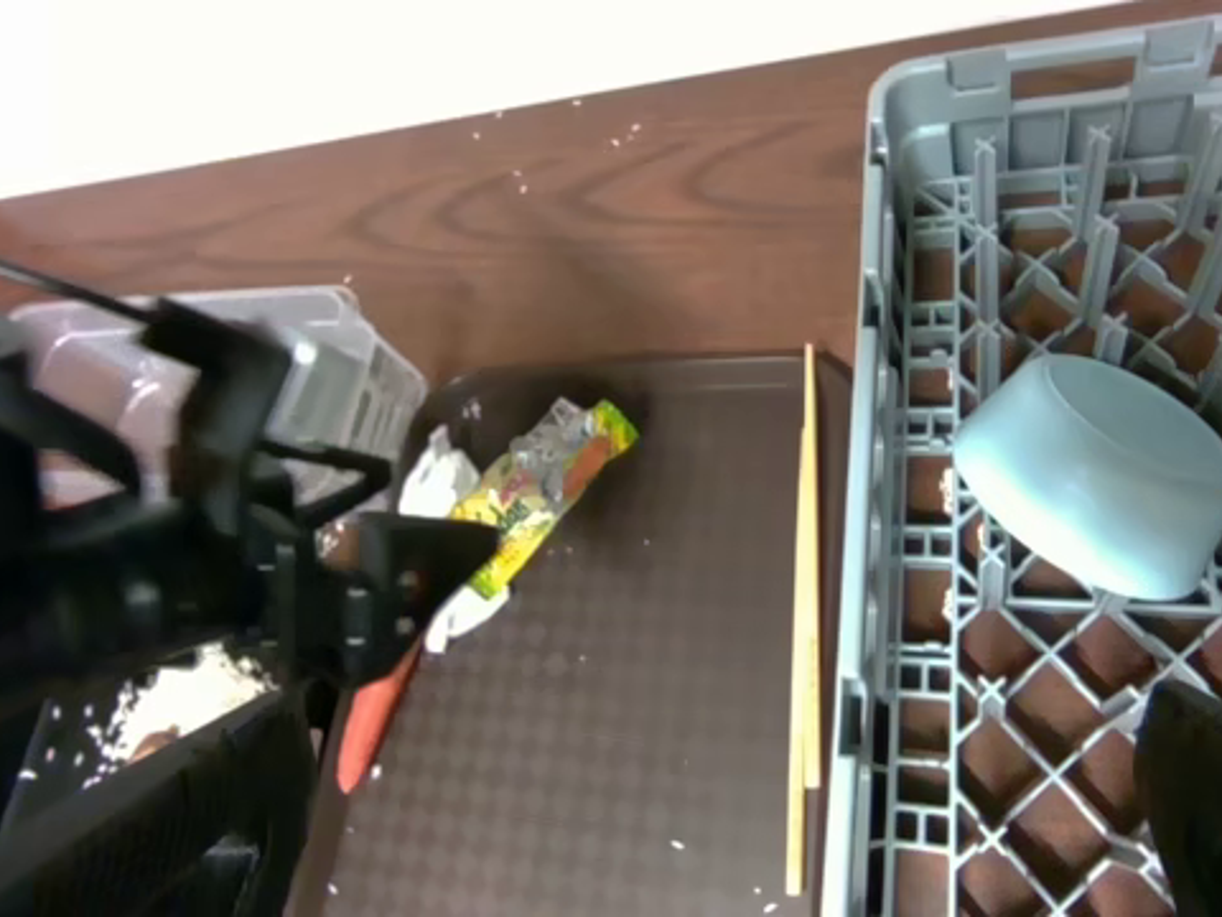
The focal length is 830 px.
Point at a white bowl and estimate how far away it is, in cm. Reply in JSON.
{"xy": [1095, 467], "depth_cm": 30.7}
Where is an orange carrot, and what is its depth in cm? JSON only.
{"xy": [365, 734], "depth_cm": 47.0}
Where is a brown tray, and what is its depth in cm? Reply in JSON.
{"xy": [586, 742], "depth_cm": 44.7}
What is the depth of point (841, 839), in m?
0.304
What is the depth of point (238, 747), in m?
0.079
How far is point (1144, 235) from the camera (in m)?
0.455
